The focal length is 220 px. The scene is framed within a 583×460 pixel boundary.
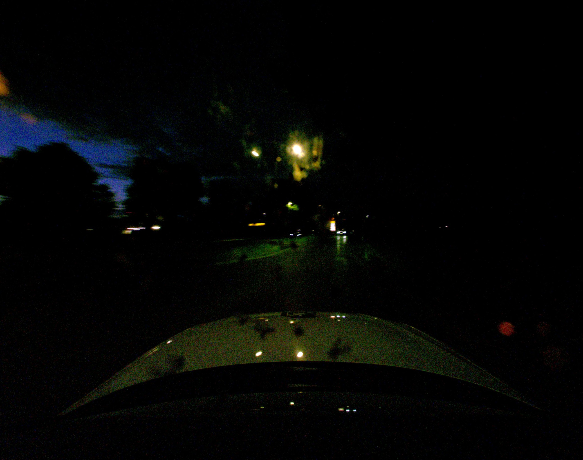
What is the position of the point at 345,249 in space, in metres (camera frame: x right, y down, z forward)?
(3.53, 1.48, 15.47)

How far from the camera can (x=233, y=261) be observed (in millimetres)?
9648

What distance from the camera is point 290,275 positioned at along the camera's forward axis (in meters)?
6.99

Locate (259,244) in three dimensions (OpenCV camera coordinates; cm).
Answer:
(-222, 99, 1334)

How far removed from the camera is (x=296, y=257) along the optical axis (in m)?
11.2

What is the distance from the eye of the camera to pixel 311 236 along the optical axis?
85.5 feet

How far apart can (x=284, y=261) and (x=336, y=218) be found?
68525 mm

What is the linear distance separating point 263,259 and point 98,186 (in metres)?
27.9

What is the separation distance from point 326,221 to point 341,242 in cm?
4763

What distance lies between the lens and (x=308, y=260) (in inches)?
405

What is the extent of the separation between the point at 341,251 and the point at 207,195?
3415cm

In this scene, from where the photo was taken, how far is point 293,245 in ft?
59.2

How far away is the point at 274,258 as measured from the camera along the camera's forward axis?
1076cm

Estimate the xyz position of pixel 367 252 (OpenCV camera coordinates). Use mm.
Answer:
(3438, 1108, 10370)

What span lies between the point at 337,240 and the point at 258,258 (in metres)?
17.7

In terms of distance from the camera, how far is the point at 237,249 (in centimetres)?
1109

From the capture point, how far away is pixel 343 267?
8561 millimetres
